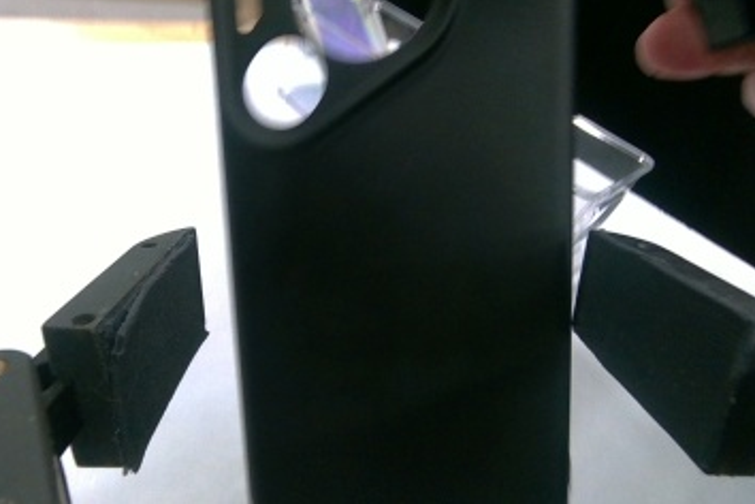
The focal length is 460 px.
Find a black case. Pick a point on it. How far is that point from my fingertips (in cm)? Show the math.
Where the fingertips would meet: at (382, 256), depth ≈ 11.2 cm
Black case: at (399, 199), depth ≈ 9.6 cm
Forward = object depth - fingertip depth = 9.6 - 11.2 = -1.6 cm
Right of the fingertips ≈ 0.2 cm
Down from the fingertips ≈ -1.2 cm
Total distance = sqrt(forward^2 + right^2 + down^2) = sqrt((-1.6)^2 + 0.2^2 + (-1.2)^2) = 2.0 cm
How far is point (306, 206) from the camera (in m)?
0.095
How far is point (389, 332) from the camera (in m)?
0.089
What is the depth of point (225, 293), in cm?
21.6
